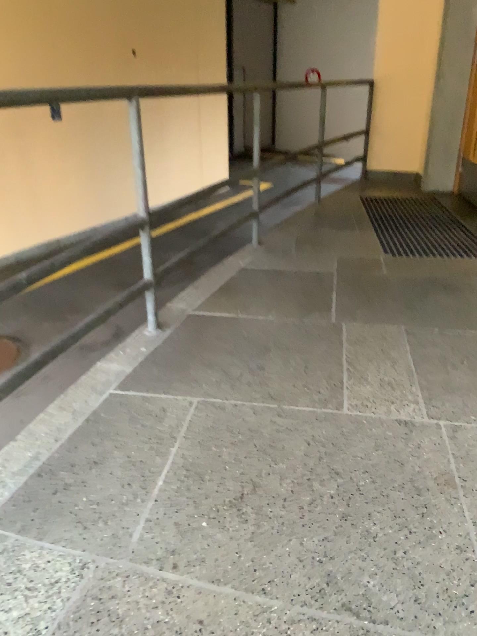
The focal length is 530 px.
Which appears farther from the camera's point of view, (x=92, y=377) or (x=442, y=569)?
(x=92, y=377)

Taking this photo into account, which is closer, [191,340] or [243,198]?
[191,340]

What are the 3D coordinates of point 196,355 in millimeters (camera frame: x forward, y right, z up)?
(2000, -155, -166)

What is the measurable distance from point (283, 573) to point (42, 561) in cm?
52

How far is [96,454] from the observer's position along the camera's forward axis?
1486 millimetres

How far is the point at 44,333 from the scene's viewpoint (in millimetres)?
4457

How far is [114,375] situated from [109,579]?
853 mm

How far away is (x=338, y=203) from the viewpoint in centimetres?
421

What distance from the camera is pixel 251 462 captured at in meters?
1.45

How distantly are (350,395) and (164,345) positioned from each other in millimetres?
748

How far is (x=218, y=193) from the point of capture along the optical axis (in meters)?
2.67

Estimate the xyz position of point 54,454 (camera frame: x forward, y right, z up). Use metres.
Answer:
(1.49, -0.51, -0.40)

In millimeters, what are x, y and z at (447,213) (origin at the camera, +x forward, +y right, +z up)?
(4090, 1611, 748)

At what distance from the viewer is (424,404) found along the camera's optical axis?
169cm

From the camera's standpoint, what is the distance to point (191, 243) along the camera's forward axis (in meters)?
2.50

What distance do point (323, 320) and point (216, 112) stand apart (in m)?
1.09

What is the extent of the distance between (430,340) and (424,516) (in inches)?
38.7

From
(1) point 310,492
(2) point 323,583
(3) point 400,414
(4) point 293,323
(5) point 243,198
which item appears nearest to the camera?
(2) point 323,583

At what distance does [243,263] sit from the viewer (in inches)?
119

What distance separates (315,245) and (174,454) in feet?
7.03

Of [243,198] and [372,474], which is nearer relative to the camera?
[372,474]

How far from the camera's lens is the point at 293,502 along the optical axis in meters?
1.31

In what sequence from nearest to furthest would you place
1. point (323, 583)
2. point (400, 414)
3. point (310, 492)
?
point (323, 583)
point (310, 492)
point (400, 414)
